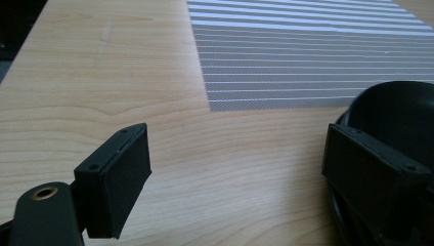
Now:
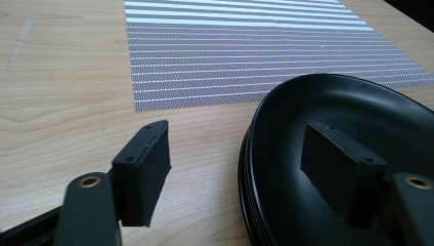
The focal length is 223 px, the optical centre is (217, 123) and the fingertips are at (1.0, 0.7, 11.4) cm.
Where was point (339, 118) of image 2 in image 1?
[423, 129]
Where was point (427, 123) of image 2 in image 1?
out of view
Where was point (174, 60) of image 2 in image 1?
[240, 63]
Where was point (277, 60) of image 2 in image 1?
[341, 66]
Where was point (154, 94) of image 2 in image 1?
[225, 95]
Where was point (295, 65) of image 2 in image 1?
[360, 71]
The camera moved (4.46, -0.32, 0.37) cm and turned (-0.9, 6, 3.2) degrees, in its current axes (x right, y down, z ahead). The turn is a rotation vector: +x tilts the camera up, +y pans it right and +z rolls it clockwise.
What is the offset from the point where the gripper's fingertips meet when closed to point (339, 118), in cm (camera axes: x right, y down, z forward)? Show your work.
In image 1: (423, 129)
Lens distortion: small
Corrected for the turn = (423, 129) rotated by (0.9, -6, -3.2) degrees = (383, 115)
Shift in x = 383 − 339 = 44 px
Pixels from centre = 383 − 217 = 166 px
Depth = (focal length × move right − pixels from centre × move ahead) ÷ shift = (223 × 4.46 − 166 × 0.37) ÷ 44 = (994.58 − 61.42) ÷ 44 = 933.16 ÷ 44 = 21.2 cm
Right of the camera = (x − centre x) × depth ÷ focal length = (339 − 217) × 21.2 ÷ 223 = 11.6 cm
Down from the camera = (y − centre y) × depth ÷ focal length = (118 − 123) × 21.2 ÷ 223 = -0.5 cm
Offset = (right, down, depth) − fingertips = (11.6, -0.5, 21.2) − (1.0, 0.7, 11.4) = (10.6, -1.2, 9.8) cm
Would the fingertips close on that exact spot? no
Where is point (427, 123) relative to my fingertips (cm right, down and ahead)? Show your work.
In image 1: out of view, so can't triangulate
Depth ≈ 19.8 cm
Right of the camera ≈ 18.9 cm
Down from the camera ≈ 0.0 cm
Offset = (right, down, depth) − fingertips = (18.9, 0.0, 19.8) − (1.0, 0.7, 11.4) = (17.9, -0.7, 8.4) cm
Would the fingertips close on that exact spot? no
